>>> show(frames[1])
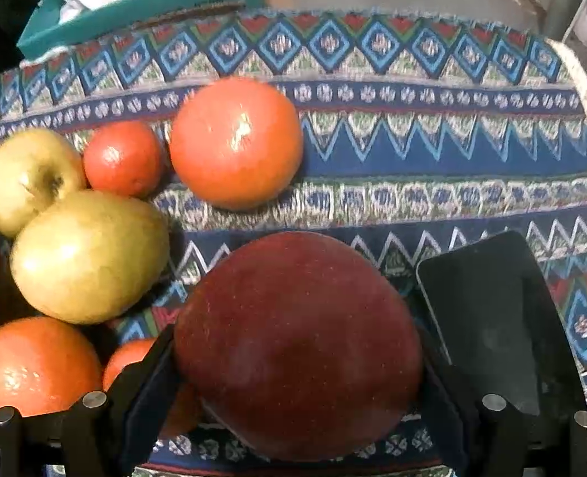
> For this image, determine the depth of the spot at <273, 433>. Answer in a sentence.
Relative to the camera, the spot at <273, 433> sits at a depth of 7.8 centimetres.
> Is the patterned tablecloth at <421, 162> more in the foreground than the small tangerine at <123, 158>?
No
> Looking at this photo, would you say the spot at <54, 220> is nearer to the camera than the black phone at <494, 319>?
Yes
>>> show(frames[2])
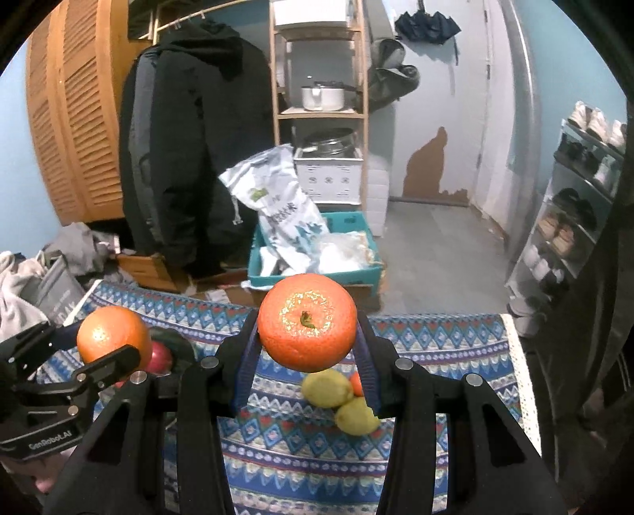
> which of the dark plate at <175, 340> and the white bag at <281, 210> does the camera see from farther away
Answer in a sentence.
In terms of distance to the camera, between the dark plate at <175, 340> and the white bag at <281, 210> the larger belongs to the white bag.
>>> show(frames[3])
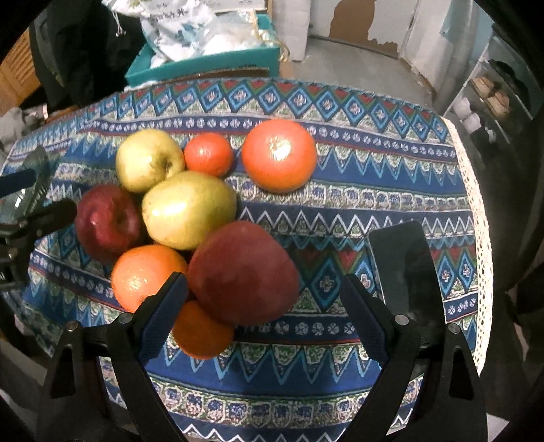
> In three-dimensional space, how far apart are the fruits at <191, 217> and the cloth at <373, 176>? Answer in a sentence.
The distance separating the fruits at <191, 217> and the cloth at <373, 176> is roughly 19.0 centimetres.
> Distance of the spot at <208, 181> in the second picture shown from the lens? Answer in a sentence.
Relative to the camera, the spot at <208, 181> in the second picture shown sits at a depth of 64.0 centimetres.
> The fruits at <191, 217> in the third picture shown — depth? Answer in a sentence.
The distance from the camera to the fruits at <191, 217> in the third picture shown is 13.7 centimetres.
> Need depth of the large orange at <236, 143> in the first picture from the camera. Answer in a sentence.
The picture puts the large orange at <236, 143> in the first picture at a depth of 14.4 centimetres.
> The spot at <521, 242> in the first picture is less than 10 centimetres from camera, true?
No
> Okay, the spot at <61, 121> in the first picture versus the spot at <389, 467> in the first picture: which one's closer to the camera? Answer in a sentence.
Measured from the camera, the closer of the spot at <61, 121> in the first picture and the spot at <389, 467> in the first picture is the spot at <389, 467> in the first picture.
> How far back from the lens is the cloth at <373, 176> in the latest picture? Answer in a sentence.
The distance between the lens and the cloth at <373, 176> in the latest picture is 20.6 centimetres.
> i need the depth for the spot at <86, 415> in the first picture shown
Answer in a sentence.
Along the camera's viewing axis, the spot at <86, 415> in the first picture shown is 6.1 centimetres out.
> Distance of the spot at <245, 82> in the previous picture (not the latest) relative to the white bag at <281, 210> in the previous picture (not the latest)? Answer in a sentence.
The 3D distance between the white bag at <281, 210> in the previous picture (not the latest) and the spot at <245, 82> in the previous picture (not the latest) comes to 48.1 centimetres.
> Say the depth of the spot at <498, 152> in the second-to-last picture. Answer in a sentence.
The z-distance from the camera to the spot at <498, 152> in the second-to-last picture is 114.5 centimetres.
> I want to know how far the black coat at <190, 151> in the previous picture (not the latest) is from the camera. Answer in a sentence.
Seen from the camera, the black coat at <190, 151> in the previous picture (not the latest) lies at a depth of 55.3 centimetres.
